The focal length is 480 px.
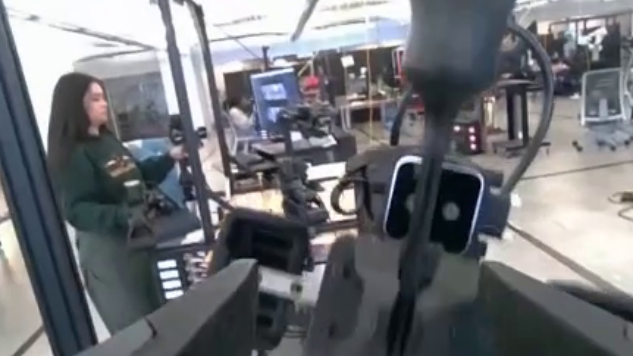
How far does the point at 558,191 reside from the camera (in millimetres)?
4556

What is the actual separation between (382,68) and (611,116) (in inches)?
115.13

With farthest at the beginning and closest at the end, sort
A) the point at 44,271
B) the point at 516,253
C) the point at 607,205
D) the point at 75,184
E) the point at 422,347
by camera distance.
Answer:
1. the point at 607,205
2. the point at 516,253
3. the point at 75,184
4. the point at 44,271
5. the point at 422,347

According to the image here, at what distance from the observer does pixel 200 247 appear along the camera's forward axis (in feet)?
6.327

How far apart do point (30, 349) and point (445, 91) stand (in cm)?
357.2

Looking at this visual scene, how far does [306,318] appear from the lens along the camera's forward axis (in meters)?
0.217

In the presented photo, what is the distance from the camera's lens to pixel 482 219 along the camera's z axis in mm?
227

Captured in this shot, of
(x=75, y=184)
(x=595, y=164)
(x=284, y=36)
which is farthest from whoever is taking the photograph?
(x=595, y=164)

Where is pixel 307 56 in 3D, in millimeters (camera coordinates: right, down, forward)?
(-84, -1185, 4736)

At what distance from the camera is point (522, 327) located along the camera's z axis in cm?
8.4

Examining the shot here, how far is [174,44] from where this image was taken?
1765 mm

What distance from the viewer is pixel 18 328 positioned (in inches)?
128.34

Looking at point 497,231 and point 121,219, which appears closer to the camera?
point 497,231

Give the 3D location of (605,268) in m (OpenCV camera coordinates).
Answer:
(1.886, 0.587, 3.014)

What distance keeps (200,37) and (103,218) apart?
1227mm

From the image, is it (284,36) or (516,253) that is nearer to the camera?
(516,253)

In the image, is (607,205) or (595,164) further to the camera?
(595,164)

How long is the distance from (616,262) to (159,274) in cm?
286.5

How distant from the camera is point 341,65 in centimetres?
475.0

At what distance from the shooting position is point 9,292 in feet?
12.845

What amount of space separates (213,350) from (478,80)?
9.2 centimetres

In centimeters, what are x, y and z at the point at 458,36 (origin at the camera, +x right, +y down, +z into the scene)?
(3.6, -3.5, 12.0)
